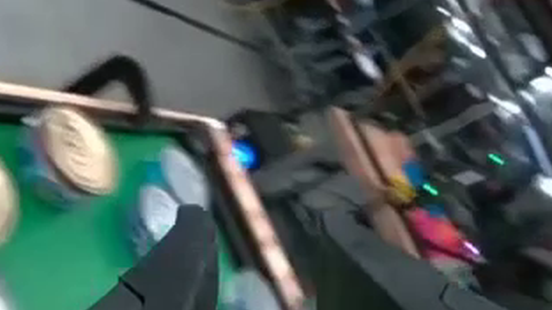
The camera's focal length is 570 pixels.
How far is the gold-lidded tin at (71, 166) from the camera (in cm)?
49.4
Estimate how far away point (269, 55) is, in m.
4.754
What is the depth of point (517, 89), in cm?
398.8
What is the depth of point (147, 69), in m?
2.966
